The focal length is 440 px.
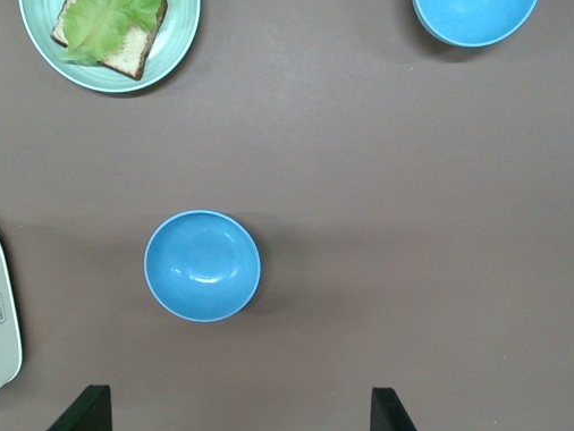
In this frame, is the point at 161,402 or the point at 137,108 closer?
the point at 137,108

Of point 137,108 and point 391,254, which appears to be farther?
point 391,254

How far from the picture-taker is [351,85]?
0.525m

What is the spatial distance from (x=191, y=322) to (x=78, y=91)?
318 millimetres

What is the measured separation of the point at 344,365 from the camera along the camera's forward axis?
0.589 meters

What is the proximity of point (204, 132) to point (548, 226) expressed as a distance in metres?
0.445

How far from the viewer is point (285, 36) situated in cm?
51.4

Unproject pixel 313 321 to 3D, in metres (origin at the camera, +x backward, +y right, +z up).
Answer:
(-0.576, 0.035, -0.140)

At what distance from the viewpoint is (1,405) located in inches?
22.91

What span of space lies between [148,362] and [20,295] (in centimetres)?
18.7

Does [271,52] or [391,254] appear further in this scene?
[391,254]

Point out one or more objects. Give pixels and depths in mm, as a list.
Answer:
- blue bowl (202, 265): 554 mm

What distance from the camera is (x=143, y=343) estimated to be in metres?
0.573

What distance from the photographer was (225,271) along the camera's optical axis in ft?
1.822

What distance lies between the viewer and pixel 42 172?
1.736ft

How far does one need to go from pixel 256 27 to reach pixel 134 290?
35.7 cm

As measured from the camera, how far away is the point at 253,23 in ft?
1.672

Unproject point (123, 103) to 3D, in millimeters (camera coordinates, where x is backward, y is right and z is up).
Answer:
(-519, -195, 133)
